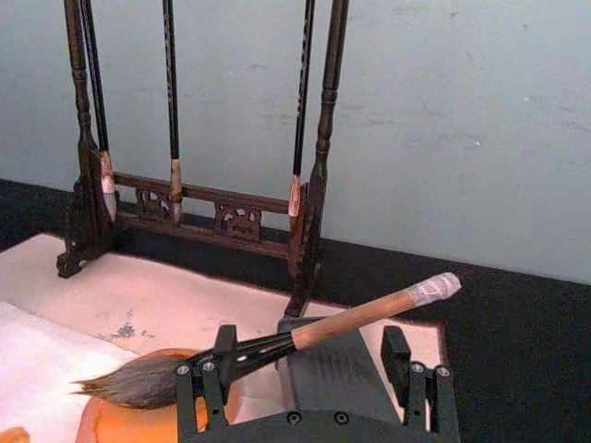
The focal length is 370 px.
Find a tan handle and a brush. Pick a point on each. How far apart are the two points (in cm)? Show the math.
Tan handle: pixel (440, 286), depth ~ 23.4 cm
Brush: pixel (144, 383), depth ~ 23.6 cm
Offset in the image plane ~ 20.2 cm
Depth offset = 23.6 - 23.4 = 0.2 cm
Total distance = sqrt(offset in the image plane**2 + depth offset**2) = sqrt(20.2**2 + 0.2**2) = 20.2 cm
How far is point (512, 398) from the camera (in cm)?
28.0
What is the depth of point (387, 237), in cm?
50.0
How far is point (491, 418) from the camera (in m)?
0.263
